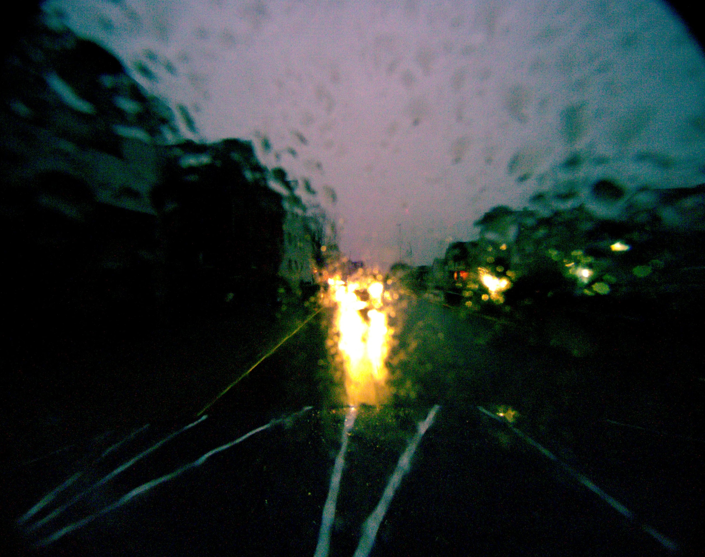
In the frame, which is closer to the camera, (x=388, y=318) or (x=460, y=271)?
(x=388, y=318)

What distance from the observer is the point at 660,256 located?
1793cm

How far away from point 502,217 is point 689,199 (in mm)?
26455

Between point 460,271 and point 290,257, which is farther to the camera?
point 460,271

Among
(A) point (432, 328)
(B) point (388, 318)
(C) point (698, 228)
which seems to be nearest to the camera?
(A) point (432, 328)

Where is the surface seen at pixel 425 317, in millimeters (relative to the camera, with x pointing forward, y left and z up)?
(10170, -2928, -1480)

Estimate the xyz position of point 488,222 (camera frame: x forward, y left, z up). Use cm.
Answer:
(4347, -2361, 1040)

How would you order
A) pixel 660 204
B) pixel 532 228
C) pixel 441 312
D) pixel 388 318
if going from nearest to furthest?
pixel 388 318 → pixel 441 312 → pixel 660 204 → pixel 532 228

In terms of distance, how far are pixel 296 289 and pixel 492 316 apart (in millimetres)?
20607

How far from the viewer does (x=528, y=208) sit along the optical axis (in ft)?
138

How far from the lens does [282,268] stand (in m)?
22.5

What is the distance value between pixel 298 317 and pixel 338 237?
12236 millimetres

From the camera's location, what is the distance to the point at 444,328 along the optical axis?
8025 millimetres

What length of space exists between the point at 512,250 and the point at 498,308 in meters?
32.6

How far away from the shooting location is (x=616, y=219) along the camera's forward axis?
831 inches

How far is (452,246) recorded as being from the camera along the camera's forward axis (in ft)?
255

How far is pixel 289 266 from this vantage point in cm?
2438

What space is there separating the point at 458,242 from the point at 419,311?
74.0m

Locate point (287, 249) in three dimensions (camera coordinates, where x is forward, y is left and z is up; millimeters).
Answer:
(23407, 6320, 2977)

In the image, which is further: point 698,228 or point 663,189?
point 663,189

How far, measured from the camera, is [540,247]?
30237mm

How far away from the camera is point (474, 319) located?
933cm

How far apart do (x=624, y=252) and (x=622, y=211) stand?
4671 mm
